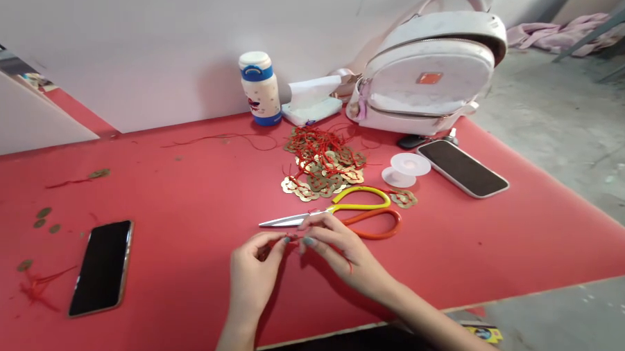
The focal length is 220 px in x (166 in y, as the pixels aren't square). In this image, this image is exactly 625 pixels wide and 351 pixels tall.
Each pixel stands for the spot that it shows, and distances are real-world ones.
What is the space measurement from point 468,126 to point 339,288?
1.702 ft

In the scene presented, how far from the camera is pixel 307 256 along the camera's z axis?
1.258 ft

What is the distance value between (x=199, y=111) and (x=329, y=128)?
1.170 feet

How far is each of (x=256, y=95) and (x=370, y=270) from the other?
0.42 metres

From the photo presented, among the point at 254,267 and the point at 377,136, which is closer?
the point at 254,267

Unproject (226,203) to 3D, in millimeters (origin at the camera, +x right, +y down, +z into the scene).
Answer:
(-172, 73, 429)

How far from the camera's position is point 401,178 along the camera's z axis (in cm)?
47.0

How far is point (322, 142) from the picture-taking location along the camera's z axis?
47.8cm

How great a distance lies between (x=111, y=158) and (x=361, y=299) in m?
0.64

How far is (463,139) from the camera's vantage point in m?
0.54

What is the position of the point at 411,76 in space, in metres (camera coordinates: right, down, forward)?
(0.164, -0.220, 0.370)

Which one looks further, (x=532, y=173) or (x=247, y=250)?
(x=532, y=173)

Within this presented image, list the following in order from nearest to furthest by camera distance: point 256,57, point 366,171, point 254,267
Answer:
point 254,267 < point 256,57 < point 366,171

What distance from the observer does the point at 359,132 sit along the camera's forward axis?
51.7 cm

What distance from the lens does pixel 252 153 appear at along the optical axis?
490 millimetres

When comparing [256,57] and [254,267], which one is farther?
[256,57]

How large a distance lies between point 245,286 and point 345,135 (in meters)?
0.42

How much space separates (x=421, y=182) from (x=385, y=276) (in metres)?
0.24

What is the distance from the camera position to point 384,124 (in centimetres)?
48.0

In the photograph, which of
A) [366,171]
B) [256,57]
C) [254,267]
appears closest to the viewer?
[254,267]

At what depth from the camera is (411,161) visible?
41.6cm

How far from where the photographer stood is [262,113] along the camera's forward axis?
18.69 inches

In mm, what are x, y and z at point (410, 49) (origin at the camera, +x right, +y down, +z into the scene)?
(152, -261, 338)
